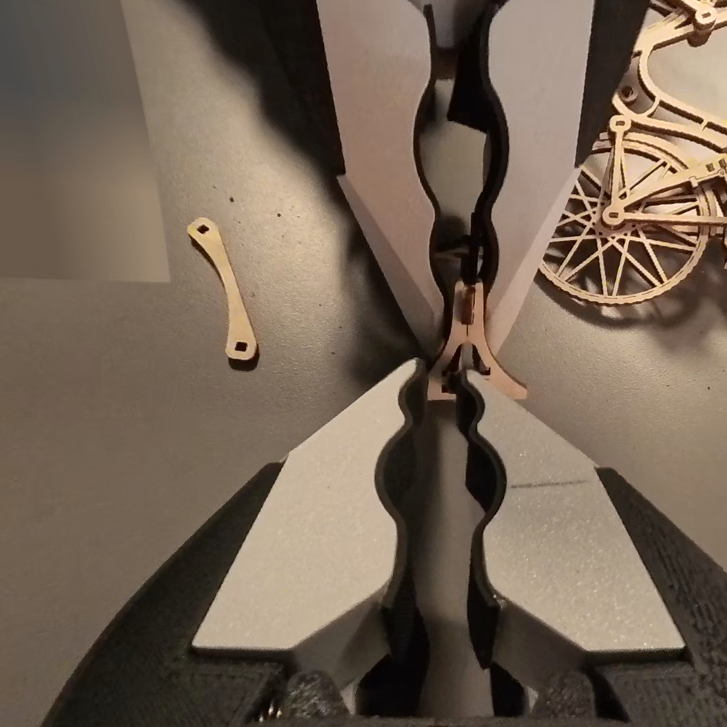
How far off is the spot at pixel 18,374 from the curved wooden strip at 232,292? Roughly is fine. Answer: approximately 66 millimeters
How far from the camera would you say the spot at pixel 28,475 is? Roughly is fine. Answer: approximately 154 millimeters
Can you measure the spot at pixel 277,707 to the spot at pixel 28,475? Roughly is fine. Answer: approximately 126 millimeters
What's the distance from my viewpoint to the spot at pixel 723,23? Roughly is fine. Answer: approximately 187 millimeters
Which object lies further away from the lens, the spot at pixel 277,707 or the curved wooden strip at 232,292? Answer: the curved wooden strip at 232,292
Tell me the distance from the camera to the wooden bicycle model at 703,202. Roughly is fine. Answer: approximately 168 millimeters
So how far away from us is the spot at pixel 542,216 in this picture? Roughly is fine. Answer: approximately 134 millimeters
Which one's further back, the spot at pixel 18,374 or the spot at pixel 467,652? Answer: the spot at pixel 18,374
